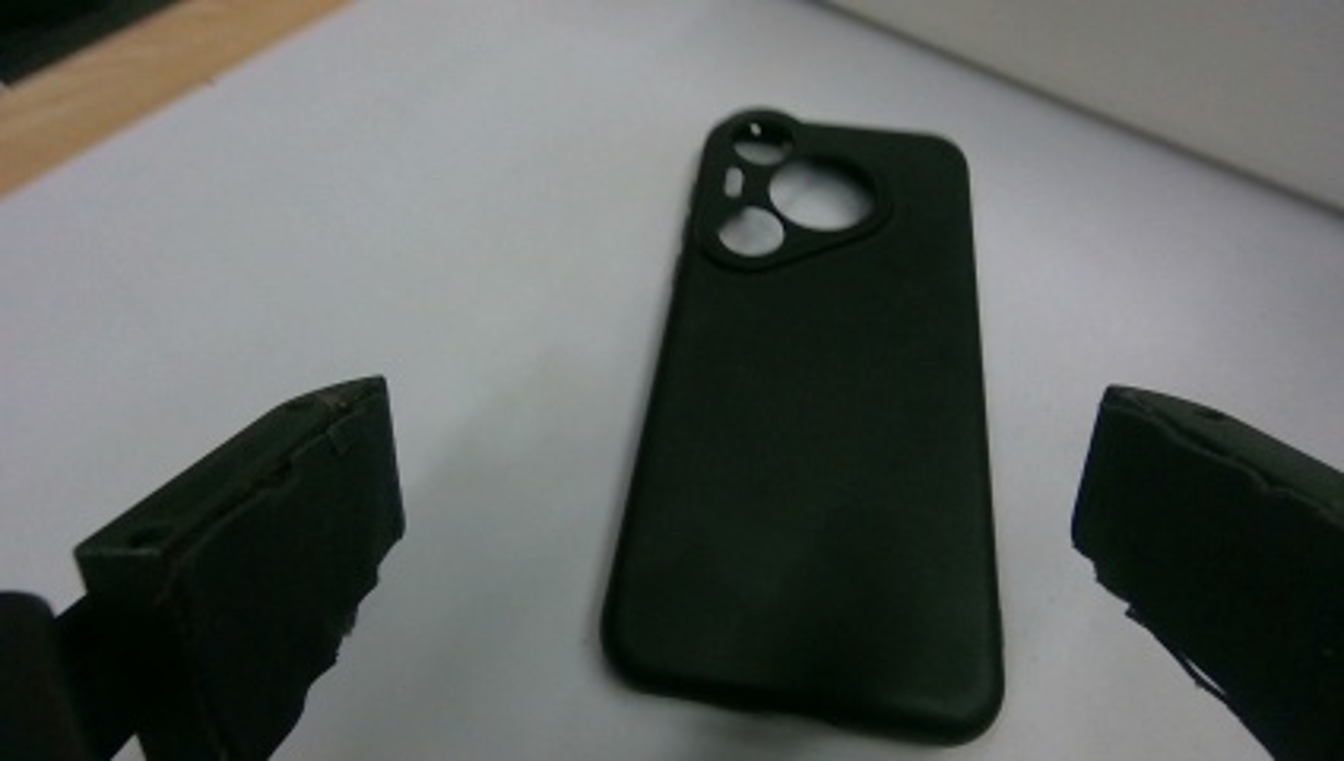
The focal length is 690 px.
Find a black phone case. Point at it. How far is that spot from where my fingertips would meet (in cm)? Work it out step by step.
Where the fingertips would meet: at (730, 427), depth ≈ 11.4 cm
Black phone case: at (803, 588), depth ≈ 13.7 cm
Ahead = object depth − fingertip depth = 13.7 − 11.4 = 2.3 cm
Right of the fingertips ≈ 1.7 cm
Down from the fingertips ≈ 3.4 cm
Straight-line distance = √(ahead² + right² + down²) = √(2.3² + 1.7² + 3.4²) = 4.4 cm
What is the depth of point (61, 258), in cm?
19.8
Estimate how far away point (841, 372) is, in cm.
16.2
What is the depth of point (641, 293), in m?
0.19
